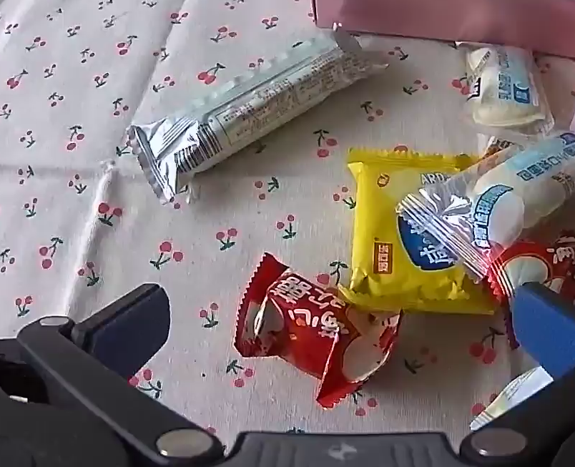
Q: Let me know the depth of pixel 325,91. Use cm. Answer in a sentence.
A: It's about 27.3 cm away.
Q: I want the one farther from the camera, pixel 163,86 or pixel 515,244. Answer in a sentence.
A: Pixel 163,86 is further.
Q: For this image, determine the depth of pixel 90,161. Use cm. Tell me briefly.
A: 28.8 cm from the camera.
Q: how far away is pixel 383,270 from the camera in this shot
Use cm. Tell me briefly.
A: Depth: 20.6 cm.
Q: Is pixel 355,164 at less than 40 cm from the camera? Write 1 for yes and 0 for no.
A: 1
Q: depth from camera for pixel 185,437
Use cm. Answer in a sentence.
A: Its depth is about 6.6 cm.
